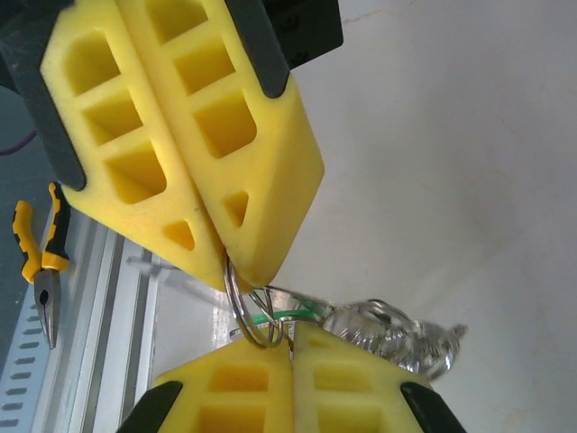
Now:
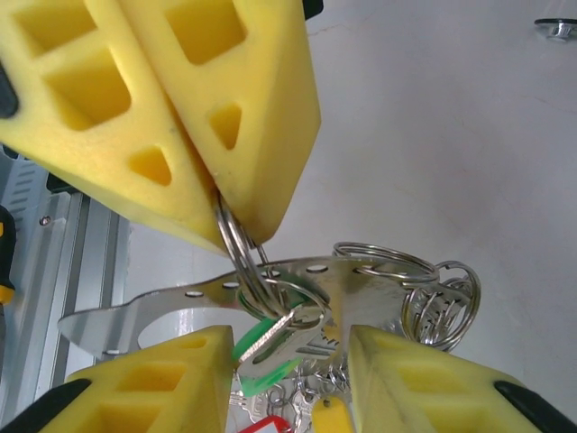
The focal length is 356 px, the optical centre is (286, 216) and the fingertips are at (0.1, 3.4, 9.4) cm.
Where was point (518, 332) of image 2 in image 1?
[532, 342]
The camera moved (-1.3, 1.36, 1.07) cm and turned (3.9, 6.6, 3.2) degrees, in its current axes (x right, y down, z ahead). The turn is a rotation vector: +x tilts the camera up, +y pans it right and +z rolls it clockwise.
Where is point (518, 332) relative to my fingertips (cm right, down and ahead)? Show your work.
In image 1: (532, 342)
Lens distortion: small
Corrected for the turn = (532, 342) rotated by (-3.9, -6.6, -3.2) degrees = (487, 348)
Shift in x = 487 - 518 = -31 px
Pixels from centre = 487 - 286 = 201 px
Depth = (focal length × move right - pixels from centre × move ahead) / shift = (356 × (-1.3) - 201 × 1.07) / (-31) = (-462.8 - 215.07) / (-31) = -677.87 / (-31) = 21.9 cm
Right of the camera ≈ 14.5 cm
Down from the camera ≈ 7.2 cm
Offset = (right, down, depth) - fingertips = (14.5, 7.2, 21.9) - (0.1, 3.4, 9.4) = (14.4, 3.8, 12.5) cm
Between the fingers? no
